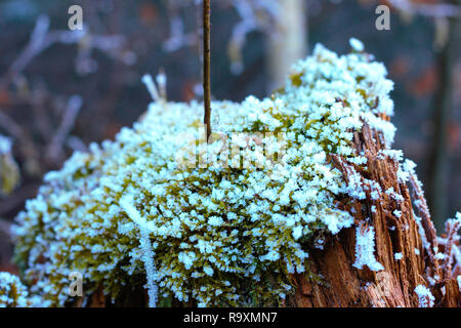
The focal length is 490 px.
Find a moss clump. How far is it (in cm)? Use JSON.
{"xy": [206, 199], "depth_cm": 26.9}
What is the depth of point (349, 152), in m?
0.270
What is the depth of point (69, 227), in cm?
31.6
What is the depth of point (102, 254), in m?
0.295
